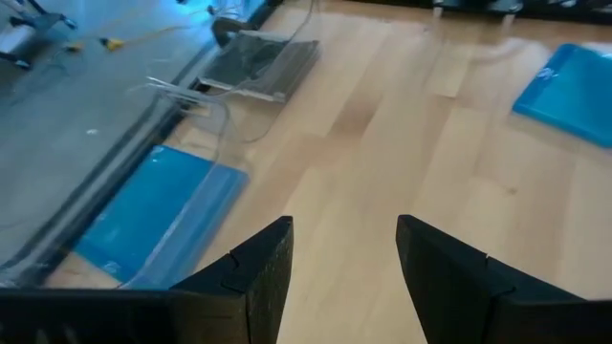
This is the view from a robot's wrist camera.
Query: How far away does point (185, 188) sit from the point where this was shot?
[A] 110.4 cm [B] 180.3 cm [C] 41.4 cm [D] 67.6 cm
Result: C
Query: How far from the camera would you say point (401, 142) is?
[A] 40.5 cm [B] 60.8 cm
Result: A
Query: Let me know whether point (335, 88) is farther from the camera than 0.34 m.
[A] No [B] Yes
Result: B
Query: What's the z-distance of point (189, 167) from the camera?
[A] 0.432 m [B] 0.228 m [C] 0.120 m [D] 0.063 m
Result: A
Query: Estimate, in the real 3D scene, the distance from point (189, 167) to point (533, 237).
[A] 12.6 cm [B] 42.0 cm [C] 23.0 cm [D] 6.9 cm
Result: B
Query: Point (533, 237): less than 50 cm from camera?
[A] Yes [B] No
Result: A
